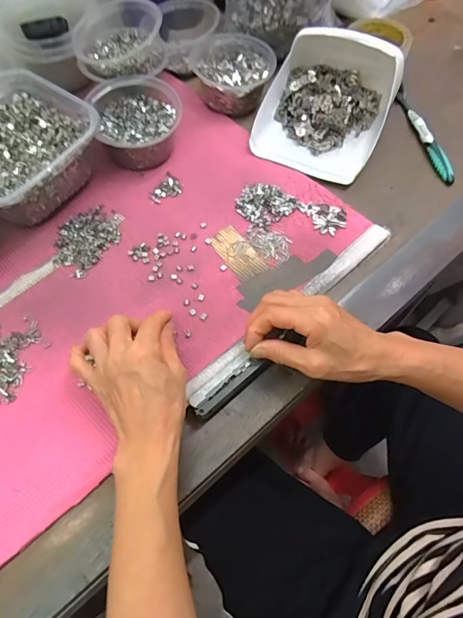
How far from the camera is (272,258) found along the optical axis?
0.454m

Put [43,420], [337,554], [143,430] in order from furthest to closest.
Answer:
[337,554] → [43,420] → [143,430]

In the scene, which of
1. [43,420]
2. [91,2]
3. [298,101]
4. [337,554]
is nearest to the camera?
[43,420]

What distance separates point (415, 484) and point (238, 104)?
585 millimetres

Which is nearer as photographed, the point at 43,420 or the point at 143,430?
the point at 143,430

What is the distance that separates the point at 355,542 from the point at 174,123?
56.0 centimetres

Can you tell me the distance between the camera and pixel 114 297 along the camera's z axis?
434mm

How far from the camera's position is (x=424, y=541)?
15.67 inches

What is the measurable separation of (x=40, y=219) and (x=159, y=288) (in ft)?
0.563

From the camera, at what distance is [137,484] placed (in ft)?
0.955

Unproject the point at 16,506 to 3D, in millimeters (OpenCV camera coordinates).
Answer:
(-188, 173, 336)

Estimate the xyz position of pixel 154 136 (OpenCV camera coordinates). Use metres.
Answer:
(-0.093, -0.206, 0.487)

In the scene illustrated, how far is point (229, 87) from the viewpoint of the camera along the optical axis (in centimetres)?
52.6

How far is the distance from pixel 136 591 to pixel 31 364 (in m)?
0.237

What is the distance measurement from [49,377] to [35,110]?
1.103 ft

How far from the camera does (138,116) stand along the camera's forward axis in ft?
1.705

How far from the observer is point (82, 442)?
1.196ft

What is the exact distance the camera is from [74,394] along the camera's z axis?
384 millimetres

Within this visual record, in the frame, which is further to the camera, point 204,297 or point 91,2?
point 91,2

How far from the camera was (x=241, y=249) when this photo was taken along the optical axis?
459mm

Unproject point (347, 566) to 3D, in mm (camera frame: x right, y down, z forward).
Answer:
(136, 304, 459)

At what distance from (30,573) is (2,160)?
44.3cm

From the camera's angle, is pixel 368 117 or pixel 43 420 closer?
pixel 43 420
